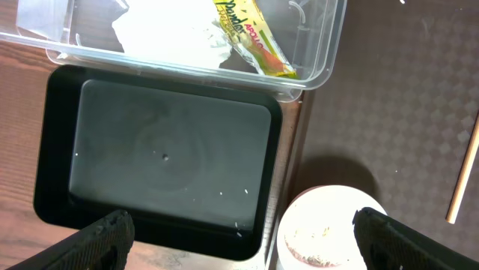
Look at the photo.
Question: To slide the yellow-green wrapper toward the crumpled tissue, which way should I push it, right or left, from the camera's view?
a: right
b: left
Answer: b

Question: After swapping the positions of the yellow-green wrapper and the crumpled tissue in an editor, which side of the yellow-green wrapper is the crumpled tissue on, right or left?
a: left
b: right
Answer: b

